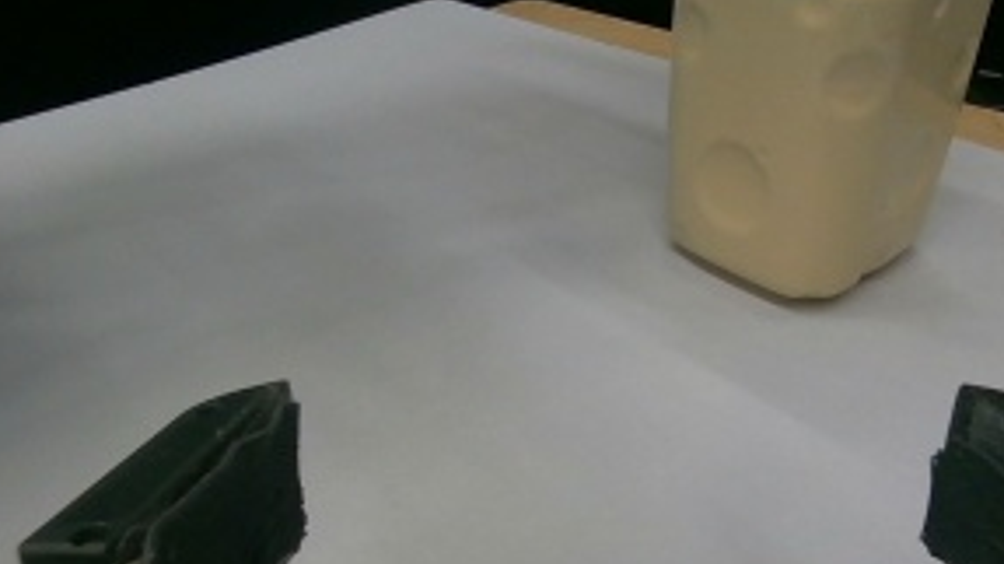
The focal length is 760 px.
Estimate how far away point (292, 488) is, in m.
0.086
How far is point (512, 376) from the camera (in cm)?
26.2
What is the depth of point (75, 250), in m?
0.348
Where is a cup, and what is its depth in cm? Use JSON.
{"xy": [820, 64], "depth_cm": 22.1}
